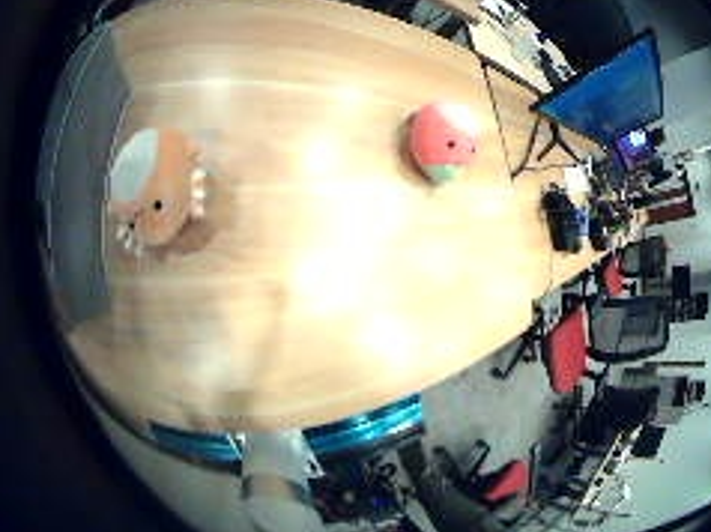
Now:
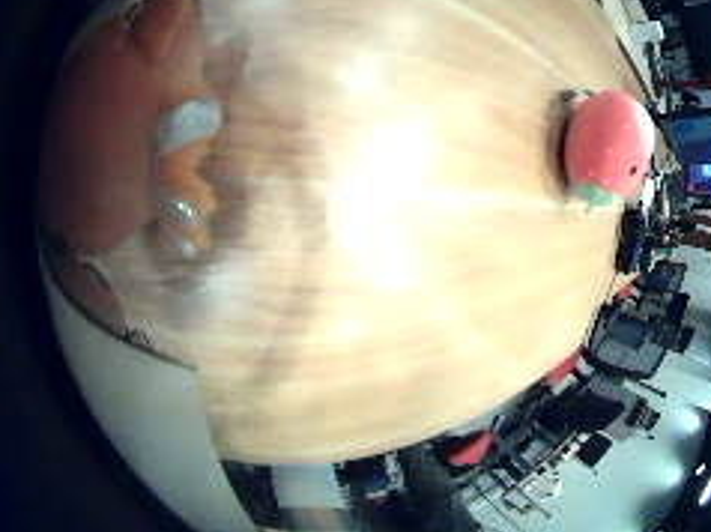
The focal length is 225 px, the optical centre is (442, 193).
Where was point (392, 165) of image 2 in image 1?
[294, 176]
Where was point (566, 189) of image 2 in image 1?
[429, 180]
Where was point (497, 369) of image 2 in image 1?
[416, 330]
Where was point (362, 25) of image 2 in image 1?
[274, 113]
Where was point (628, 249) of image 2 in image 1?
[560, 228]
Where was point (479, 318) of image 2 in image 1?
[373, 273]
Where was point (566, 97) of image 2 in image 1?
[415, 120]
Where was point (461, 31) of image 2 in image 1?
[327, 103]
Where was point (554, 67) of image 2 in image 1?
[401, 104]
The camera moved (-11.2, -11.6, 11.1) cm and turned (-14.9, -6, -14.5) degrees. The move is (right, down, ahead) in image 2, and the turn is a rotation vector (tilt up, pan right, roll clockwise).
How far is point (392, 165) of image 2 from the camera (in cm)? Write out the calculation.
Same point in image 1: (294, 176)
Lens distortion: too large to triangulate
Depth by eye ≈ 14.6 cm
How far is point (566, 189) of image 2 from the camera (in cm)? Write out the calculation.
Same point in image 1: (429, 180)
Lens distortion: too large to triangulate
Depth by eye ≈ 25.5 cm
